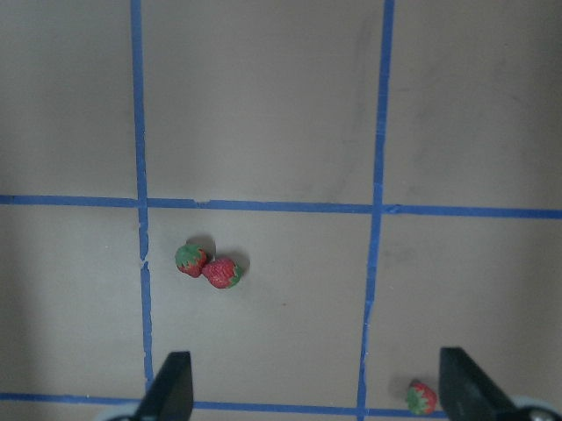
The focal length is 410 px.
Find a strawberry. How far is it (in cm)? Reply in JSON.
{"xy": [223, 272], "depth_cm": 40.7}
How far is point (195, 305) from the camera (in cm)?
44.7
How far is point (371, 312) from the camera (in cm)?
44.4
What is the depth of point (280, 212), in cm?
42.4
